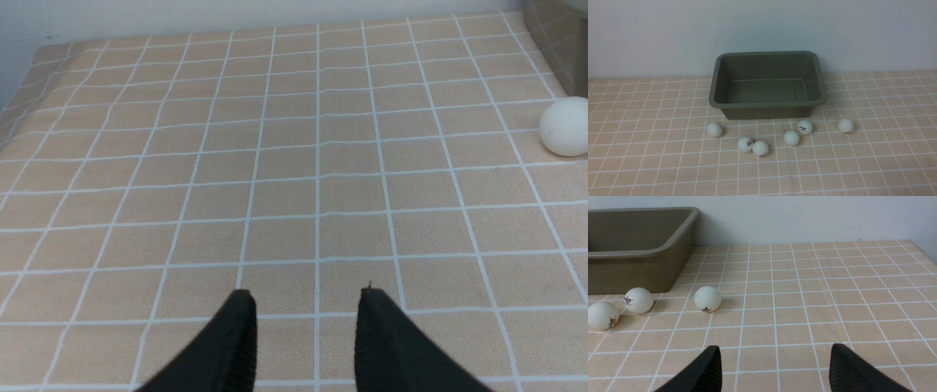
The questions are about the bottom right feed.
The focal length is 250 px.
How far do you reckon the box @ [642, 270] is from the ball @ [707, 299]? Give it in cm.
11.7
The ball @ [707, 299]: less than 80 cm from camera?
yes
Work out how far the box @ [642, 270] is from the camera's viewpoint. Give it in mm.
383
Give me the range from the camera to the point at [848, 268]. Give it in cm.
47.5
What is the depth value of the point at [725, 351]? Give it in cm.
31.8
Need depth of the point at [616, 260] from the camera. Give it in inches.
14.4
